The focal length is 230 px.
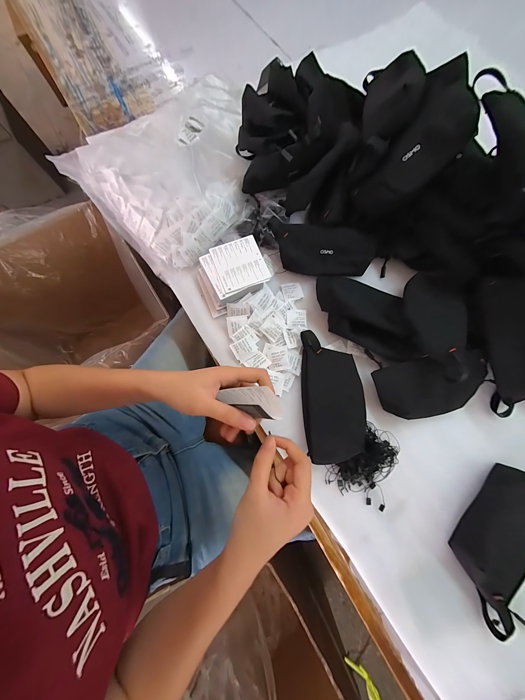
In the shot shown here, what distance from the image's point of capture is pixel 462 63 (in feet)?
1.22

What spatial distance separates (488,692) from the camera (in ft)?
0.98

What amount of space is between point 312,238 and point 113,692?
64.1 centimetres

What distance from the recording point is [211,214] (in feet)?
1.49

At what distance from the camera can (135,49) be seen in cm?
68.2

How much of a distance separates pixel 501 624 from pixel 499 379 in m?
0.33

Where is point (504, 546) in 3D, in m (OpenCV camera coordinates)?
(0.324, 0.263, 0.309)

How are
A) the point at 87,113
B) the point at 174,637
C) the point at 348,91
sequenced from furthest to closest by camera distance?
the point at 87,113, the point at 348,91, the point at 174,637

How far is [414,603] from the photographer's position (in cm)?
33.9

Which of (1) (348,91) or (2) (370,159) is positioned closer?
(2) (370,159)

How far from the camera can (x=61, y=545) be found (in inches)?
7.73

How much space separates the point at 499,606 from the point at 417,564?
94 millimetres

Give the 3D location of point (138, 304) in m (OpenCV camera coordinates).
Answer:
(-0.591, -0.217, 1.101)

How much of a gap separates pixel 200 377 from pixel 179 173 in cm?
43.9

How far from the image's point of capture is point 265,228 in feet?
1.51

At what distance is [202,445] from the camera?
0.47 m

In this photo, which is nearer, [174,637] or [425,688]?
[174,637]

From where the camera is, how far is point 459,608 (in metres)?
0.33

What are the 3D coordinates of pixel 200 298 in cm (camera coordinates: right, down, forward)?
(-12.4, -10.4, 46.2)

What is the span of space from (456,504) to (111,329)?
4.355ft

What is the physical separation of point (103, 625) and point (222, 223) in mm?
562

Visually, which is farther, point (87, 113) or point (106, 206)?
point (87, 113)

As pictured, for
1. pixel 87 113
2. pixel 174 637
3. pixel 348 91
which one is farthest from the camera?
pixel 87 113
